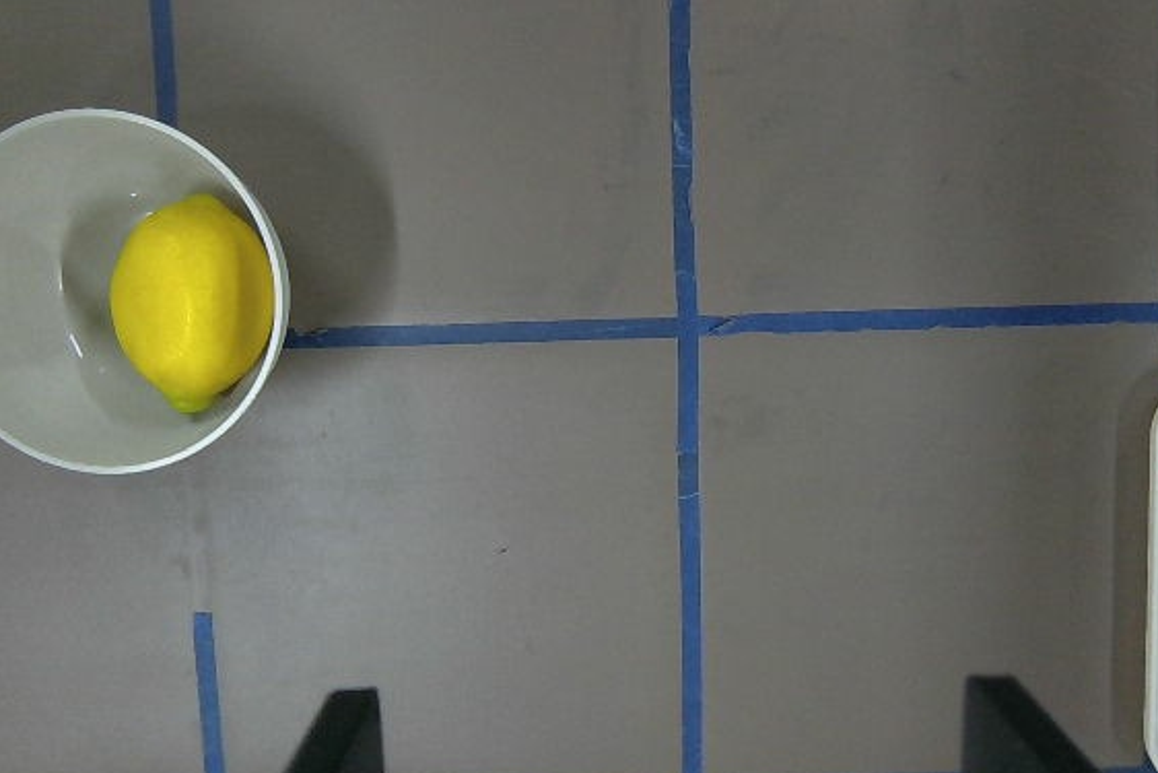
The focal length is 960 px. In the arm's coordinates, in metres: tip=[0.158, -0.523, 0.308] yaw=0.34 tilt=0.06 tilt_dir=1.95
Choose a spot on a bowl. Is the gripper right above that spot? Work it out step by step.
Bowl: at (36, 215)
Going straight down, the gripper lands at: (624, 442)
Error right in the image: about -0.261 m
Error up in the image: about 0.115 m
Image right, in the arm's axes = (cos(yaw), sin(yaw)) = (cos(0.34), sin(0.34)) = (0.943, 0.333)
Image up, in the arm's axes = (-sin(yaw), cos(yaw)) = (-0.333, 0.943)
Move = error right * image right + error up * image up = -0.261 * (0.943, 0.333) + 0.115 * (-0.333, 0.943) = (-0.284, 0.022) m
Goal = tip + move = (0.158, -0.523) + (-0.284, 0.022) = (-0.126, -0.501) m
Length of the move = sqrt((-0.284)^2 + 0.022^2) = 0.285 m
Lined up (within 0.02 m)? 0.285 >= 0.02, so no
